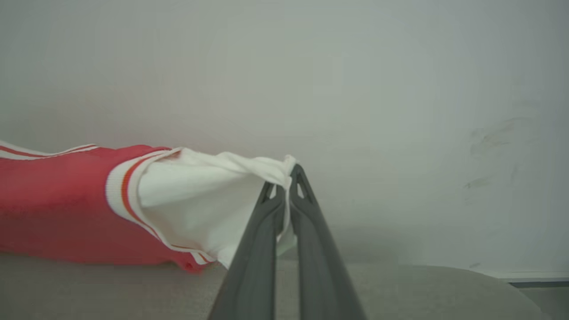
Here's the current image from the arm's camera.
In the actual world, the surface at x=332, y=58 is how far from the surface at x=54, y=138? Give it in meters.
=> 0.426m
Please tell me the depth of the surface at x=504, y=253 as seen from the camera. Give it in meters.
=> 0.480m
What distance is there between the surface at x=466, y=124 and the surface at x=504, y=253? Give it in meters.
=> 0.418m
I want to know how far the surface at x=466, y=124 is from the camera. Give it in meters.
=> 0.300m
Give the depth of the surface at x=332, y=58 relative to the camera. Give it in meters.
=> 0.256m
